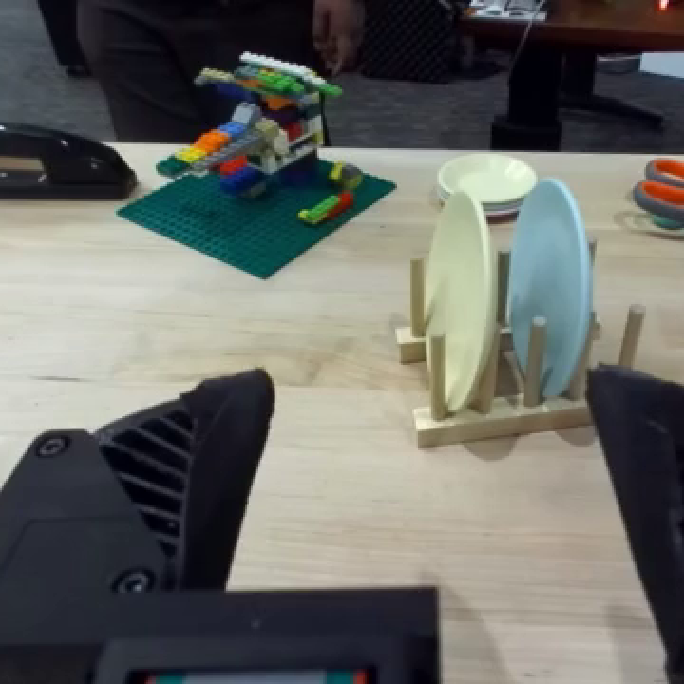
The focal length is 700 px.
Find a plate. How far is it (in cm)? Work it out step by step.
Location: (551, 255)
Endpoints: (549, 179), (549, 396)
Apparent size = 396 - 179 = 217 px
Physical size ≈ 11.1 cm
Depth = focal length · physical size / apparent size = 700 · 11.1 / 217 = 35.8 cm
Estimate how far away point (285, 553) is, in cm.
32.1
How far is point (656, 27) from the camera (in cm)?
125.7
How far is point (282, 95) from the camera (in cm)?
51.1
